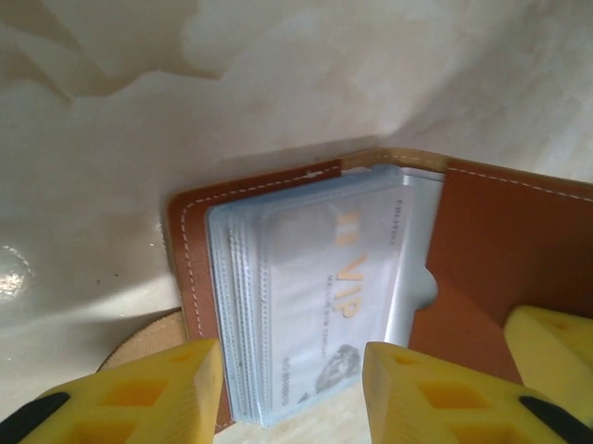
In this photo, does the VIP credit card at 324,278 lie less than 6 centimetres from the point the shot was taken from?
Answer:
No.
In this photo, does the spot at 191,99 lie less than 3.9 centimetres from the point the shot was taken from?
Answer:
No.
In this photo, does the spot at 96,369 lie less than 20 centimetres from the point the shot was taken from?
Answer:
Yes.
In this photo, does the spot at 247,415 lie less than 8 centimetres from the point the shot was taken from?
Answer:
No.
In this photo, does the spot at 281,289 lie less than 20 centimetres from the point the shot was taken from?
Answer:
Yes.
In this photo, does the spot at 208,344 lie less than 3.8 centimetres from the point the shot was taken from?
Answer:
No.
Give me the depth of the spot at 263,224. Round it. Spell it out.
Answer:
Ten centimetres.
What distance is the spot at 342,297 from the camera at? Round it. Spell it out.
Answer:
Thirteen centimetres.
